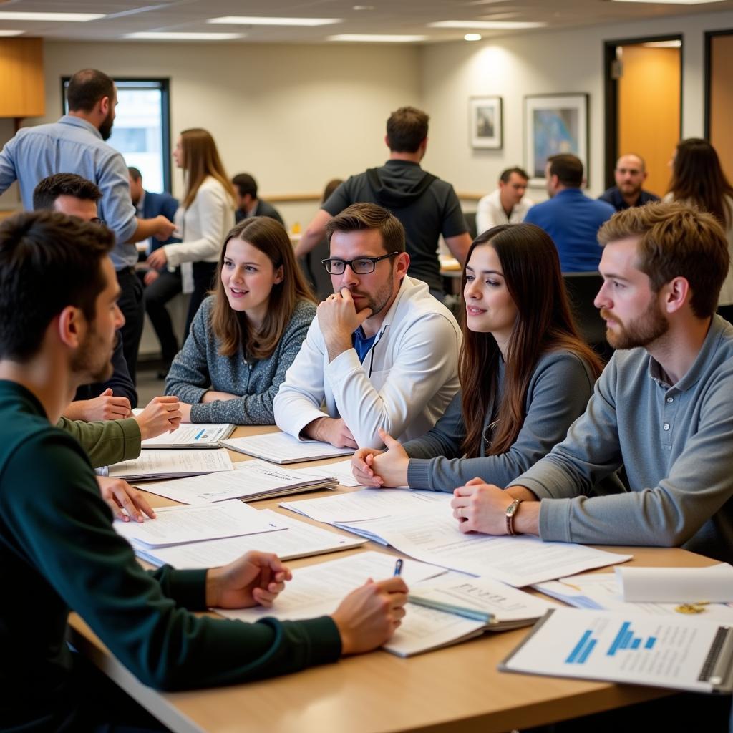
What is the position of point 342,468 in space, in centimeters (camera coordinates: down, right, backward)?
(24, -6, -254)

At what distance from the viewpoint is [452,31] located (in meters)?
9.55

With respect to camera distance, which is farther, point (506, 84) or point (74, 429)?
point (506, 84)

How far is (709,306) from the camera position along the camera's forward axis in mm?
2041

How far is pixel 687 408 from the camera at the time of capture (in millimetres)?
2035

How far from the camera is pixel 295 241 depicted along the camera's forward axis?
8.14 meters

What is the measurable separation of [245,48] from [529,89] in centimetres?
273

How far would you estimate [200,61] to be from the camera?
400 inches

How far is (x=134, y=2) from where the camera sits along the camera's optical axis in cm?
667

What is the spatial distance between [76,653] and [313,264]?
14.9 feet

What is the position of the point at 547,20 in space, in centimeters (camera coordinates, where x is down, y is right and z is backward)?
(-274, 144, -859)

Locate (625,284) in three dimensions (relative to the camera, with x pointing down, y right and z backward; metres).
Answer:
(-0.16, 0.50, -2.09)

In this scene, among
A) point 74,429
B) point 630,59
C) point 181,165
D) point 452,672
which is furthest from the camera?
point 630,59

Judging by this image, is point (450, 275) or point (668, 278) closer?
point (668, 278)

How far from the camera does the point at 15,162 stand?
460 cm

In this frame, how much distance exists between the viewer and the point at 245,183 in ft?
26.2

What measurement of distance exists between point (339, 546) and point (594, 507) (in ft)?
1.51

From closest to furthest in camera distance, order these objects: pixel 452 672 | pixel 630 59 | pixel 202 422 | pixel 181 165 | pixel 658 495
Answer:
1. pixel 452 672
2. pixel 658 495
3. pixel 202 422
4. pixel 181 165
5. pixel 630 59

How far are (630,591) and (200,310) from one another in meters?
2.07

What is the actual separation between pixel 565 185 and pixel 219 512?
435cm

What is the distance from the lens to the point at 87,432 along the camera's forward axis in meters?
2.49

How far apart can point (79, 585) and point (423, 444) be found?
1.34 metres

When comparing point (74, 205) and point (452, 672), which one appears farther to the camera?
point (74, 205)
